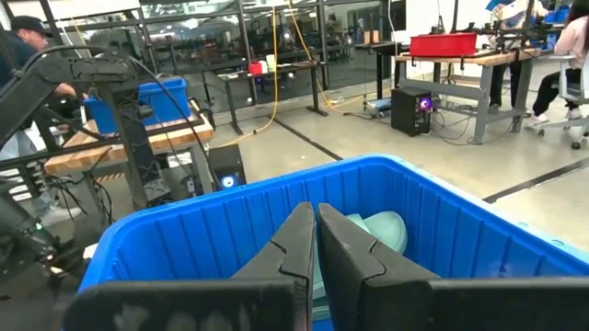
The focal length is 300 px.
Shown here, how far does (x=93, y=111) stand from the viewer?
1.598m

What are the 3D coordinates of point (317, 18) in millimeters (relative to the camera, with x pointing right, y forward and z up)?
(385, 4745, 2299)

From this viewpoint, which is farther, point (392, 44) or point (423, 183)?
point (392, 44)

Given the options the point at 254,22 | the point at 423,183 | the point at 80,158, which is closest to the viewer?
the point at 423,183

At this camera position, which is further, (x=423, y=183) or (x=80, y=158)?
(x=80, y=158)

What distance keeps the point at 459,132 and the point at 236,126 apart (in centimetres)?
287.5

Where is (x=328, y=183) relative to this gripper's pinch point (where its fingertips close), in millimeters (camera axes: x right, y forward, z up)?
(47, 381, -14)

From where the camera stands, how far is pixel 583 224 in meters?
1.773

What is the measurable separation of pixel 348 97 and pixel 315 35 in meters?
1.177

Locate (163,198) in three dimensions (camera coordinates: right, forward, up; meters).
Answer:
(-0.249, 0.576, -0.067)

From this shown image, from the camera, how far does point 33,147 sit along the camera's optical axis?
1.510 m

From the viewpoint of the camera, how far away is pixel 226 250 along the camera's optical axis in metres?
0.461

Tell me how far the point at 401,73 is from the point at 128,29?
3.759 m

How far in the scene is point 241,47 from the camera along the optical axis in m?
4.575

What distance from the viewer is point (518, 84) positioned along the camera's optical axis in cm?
298.6

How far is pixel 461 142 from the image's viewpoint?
3.092 meters

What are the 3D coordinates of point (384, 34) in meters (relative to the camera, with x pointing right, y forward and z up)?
(1.221, 3.985, 1.725)

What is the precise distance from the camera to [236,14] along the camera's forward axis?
4474mm

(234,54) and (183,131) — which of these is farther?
(234,54)

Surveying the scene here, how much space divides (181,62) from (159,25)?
1.883ft

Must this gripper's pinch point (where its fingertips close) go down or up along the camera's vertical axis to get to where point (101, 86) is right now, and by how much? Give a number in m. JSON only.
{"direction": "up", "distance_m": 0.144}

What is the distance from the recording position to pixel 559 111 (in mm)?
3313

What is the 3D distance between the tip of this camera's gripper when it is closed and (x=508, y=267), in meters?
0.307

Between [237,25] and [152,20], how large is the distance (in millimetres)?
1207

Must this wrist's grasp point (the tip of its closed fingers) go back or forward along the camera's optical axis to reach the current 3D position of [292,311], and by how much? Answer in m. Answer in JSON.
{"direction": "back", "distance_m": 0.073}

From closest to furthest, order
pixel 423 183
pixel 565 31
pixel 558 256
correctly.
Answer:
pixel 558 256, pixel 423 183, pixel 565 31

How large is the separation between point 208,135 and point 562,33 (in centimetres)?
322.7
